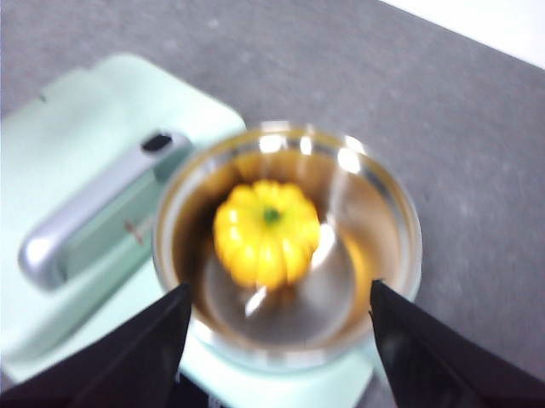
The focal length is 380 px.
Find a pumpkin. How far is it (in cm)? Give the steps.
Pixel: (266, 223)
Edges: (266, 180), (266, 287)
Apparent span = 287 - 180 = 107 px
Real span: about 7.8 cm
Depth = focal length * real span / apparent span = 380 * 7.8 / 107 = 27.7 cm
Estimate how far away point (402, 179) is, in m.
0.421
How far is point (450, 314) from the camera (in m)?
0.347
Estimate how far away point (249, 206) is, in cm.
26.9
